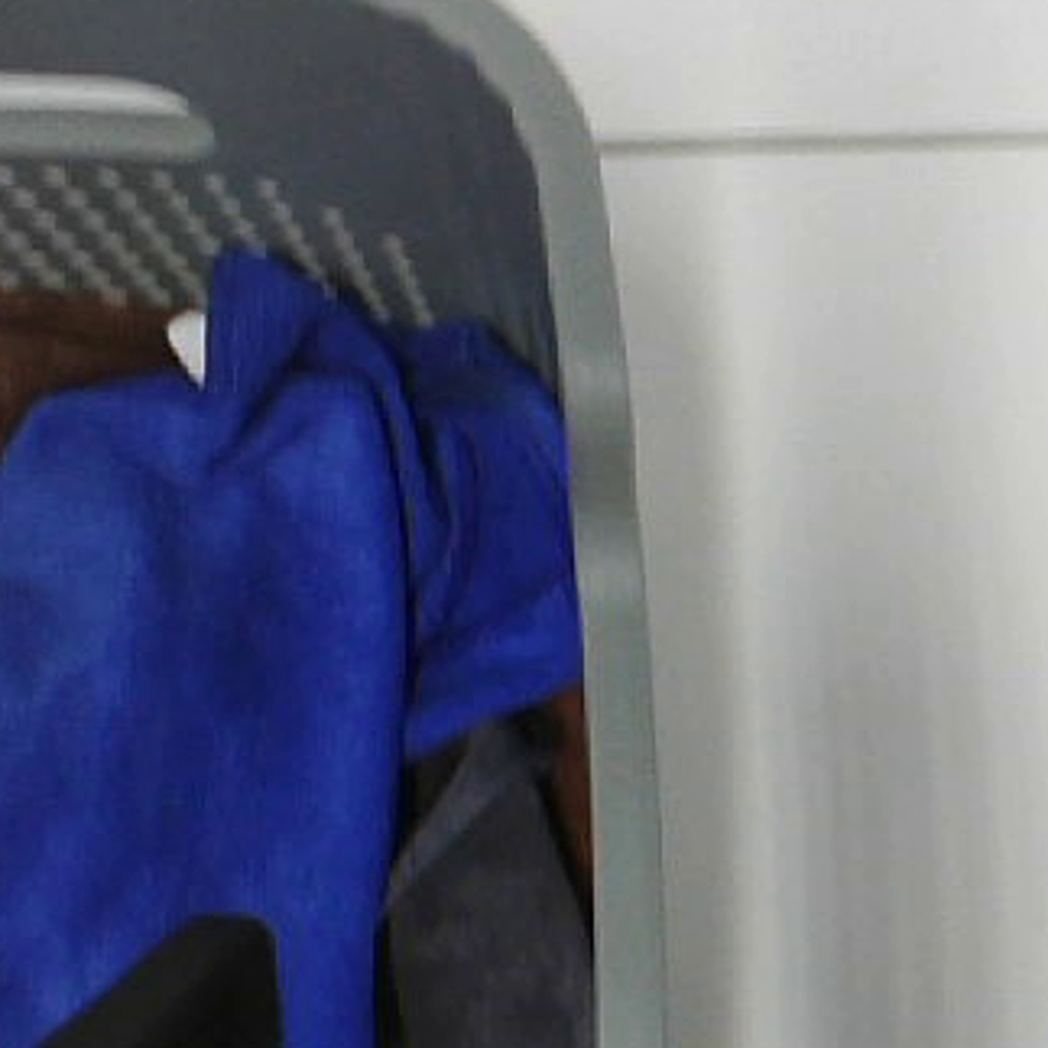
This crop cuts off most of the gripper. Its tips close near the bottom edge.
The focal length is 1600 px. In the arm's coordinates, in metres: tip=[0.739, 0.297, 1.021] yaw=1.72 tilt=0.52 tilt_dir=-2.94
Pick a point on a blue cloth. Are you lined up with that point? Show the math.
Blue cloth: pixel (37, 744)
Going straight down, the gripper lands at: (679, 939)
Offset right in the image ≈ -0.124 m
Offset up in the image ≈ 0.033 m
Image right, in the arm's axes = (cos(yaw), sin(yaw)) = (cos(1.72), sin(1.72)) = (-0.149, 0.989)
Image up, in the arm's axes = (-sin(yaw), cos(yaw)) = (-0.989, -0.149)
Move = offset right * image right + offset up * image up = -0.124 * (-0.149, 0.989) + 0.033 * (-0.989, -0.149) = (-0.014, -0.128) m
Goal = tip + move = (0.739, 0.297) + (-0.014, -0.128) = (0.725, 0.169) m
Distance to move = sqrt((-0.014)^2 + (-0.128)^2) = 0.129 m
Lined up (within 0.02 m)? 0.129 >= 0.02, so no
